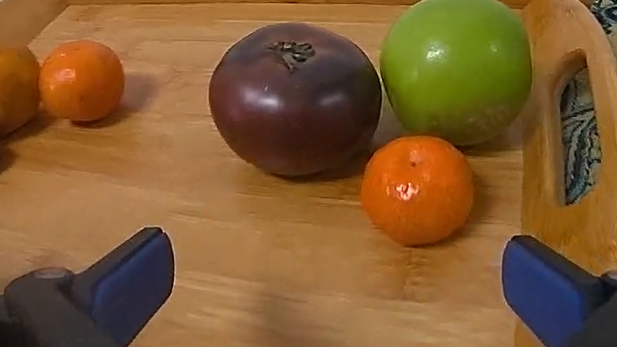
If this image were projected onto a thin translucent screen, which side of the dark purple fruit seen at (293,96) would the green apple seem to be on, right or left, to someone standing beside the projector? right
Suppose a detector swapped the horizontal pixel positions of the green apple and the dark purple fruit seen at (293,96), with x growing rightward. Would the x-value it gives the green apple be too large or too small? too small
